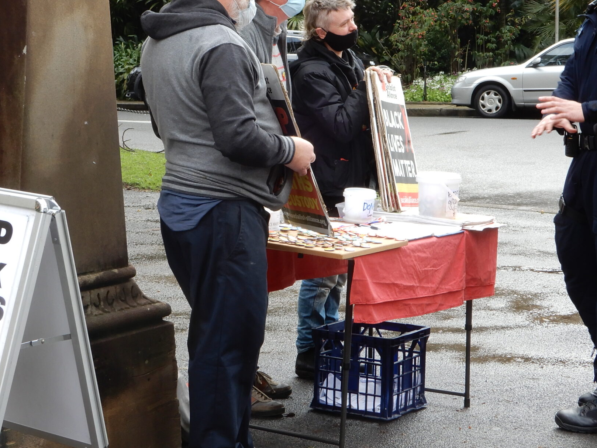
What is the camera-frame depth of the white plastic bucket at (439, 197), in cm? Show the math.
Opposite edges: (439, 171), (439, 217)
True size across the line of sight ≈ 21.8 cm
Apparent size = 217 - 171 = 46 px
Focal length ≈ 1020 px
Distance from the camera = focal length × true size / apparent size = 1020 × 21.8 / 46 = 483.4 cm
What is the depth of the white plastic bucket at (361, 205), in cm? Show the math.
Opposite edges: (359, 187), (359, 223)
True size across the line of sight ≈ 15.6 cm
Apparent size = 223 - 187 = 36 px
Distance from the camera = focal length × true size / apparent size = 1020 × 15.6 / 36 = 442.0 cm
